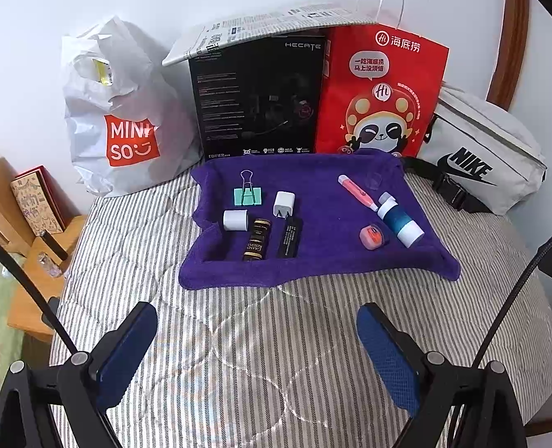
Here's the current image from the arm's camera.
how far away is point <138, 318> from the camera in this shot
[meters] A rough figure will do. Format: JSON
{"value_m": 0.09}
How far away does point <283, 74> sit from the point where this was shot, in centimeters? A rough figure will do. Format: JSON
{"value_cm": 35}
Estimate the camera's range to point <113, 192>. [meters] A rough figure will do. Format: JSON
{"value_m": 0.39}
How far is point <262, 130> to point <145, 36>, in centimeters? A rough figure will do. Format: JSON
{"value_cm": 30}
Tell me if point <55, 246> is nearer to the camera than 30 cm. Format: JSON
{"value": false}
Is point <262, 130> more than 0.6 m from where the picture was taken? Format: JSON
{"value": false}
